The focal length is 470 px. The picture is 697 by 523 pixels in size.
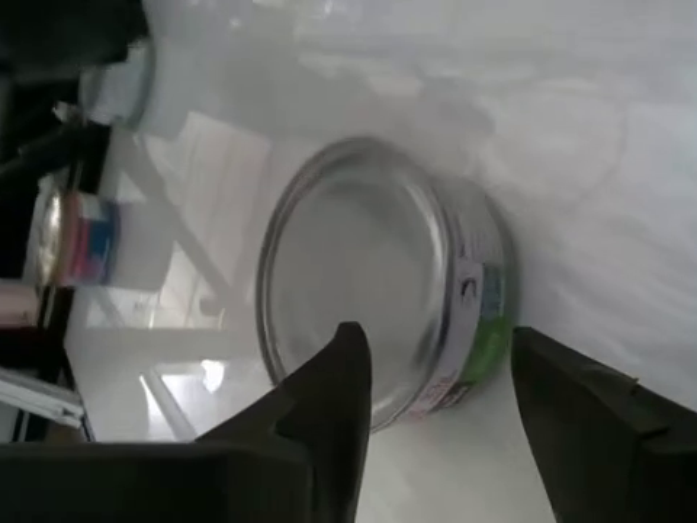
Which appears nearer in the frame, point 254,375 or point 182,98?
point 254,375

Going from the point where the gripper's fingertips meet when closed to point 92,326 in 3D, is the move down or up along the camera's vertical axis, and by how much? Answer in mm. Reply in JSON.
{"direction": "down", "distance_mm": 40}

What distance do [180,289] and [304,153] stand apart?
136mm

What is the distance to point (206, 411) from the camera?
26.1 centimetres

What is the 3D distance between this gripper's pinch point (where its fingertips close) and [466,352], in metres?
0.016

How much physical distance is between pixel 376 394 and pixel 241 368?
13.1 cm

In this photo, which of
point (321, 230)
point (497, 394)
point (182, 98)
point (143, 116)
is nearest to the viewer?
point (497, 394)

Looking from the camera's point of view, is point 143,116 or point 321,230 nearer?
point 321,230

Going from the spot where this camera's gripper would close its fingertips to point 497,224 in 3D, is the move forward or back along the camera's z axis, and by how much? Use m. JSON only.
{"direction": "forward", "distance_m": 0.032}

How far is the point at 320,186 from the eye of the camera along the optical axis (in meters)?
0.155

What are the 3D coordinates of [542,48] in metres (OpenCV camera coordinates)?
(0.059, -0.064, 0.135)

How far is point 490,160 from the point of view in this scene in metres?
0.144

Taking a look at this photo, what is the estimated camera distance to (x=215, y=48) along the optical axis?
0.314 meters

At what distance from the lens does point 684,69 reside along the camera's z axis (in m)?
0.104

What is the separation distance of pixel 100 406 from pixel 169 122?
23.7 cm

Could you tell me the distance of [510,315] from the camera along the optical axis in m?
0.129

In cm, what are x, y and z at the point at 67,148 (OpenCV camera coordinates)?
(-27.2, -11.0, 48.3)

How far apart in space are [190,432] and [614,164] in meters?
0.256

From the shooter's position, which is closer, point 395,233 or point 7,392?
point 395,233

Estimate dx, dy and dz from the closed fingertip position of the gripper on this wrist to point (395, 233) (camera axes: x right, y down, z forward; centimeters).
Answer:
(-0.9, -2.7, 2.0)

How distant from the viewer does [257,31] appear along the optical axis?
27.1 centimetres

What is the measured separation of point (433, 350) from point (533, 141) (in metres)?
0.070

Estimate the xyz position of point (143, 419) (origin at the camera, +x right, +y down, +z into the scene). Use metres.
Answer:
(-0.138, 0.107, 0.331)

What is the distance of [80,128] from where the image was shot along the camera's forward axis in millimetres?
478

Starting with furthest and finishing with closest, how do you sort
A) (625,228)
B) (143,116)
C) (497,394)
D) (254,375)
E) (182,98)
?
(143,116), (182,98), (254,375), (497,394), (625,228)

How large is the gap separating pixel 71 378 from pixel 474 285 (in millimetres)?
484

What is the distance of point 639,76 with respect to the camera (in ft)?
0.368
